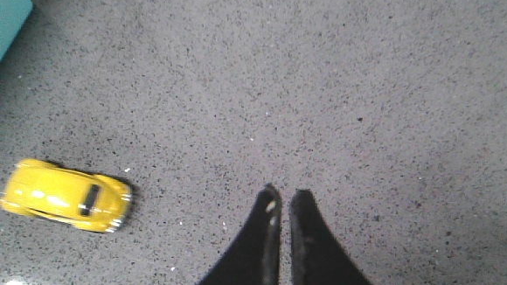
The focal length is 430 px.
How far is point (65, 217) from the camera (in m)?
0.357
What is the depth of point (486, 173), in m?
0.382
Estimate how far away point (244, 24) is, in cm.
45.2
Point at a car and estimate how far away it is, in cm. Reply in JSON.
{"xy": [92, 202], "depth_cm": 35.9}
